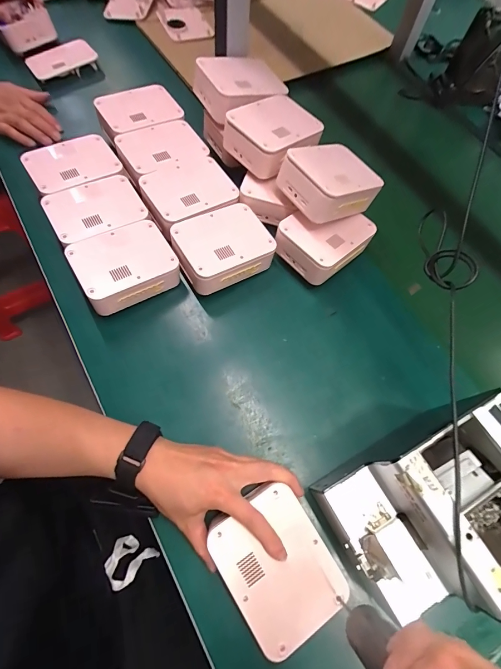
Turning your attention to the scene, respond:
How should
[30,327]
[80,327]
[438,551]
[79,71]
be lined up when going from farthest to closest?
[30,327]
[79,71]
[80,327]
[438,551]

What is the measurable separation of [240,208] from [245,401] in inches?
10.90

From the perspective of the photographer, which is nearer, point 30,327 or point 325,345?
point 325,345

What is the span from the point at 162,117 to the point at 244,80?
0.482 feet

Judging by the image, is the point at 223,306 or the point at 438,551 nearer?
the point at 438,551

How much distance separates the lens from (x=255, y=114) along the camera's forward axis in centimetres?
48.8

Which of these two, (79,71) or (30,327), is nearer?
(79,71)

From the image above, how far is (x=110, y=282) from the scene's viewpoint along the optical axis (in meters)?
0.434

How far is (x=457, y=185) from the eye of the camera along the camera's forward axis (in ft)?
2.367

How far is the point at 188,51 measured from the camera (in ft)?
2.414

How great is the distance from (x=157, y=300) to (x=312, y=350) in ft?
0.777

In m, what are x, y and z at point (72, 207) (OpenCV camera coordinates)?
(-0.255, -0.182, 0.479)

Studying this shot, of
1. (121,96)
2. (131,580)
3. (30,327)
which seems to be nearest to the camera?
(131,580)

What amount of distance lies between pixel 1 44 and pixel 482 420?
41.50 inches

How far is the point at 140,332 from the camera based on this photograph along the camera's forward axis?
49.2cm

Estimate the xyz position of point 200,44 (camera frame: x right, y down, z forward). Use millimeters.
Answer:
(-109, -633, 732)

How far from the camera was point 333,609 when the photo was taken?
1.045ft

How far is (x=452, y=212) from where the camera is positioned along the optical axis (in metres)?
0.763

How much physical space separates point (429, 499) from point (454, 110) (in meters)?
0.728

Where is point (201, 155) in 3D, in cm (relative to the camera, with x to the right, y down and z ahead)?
(-7.8, -28.3, 53.0)

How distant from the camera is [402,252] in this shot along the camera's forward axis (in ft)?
1.727

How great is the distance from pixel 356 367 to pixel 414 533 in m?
0.208

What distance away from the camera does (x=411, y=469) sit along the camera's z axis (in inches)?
10.78
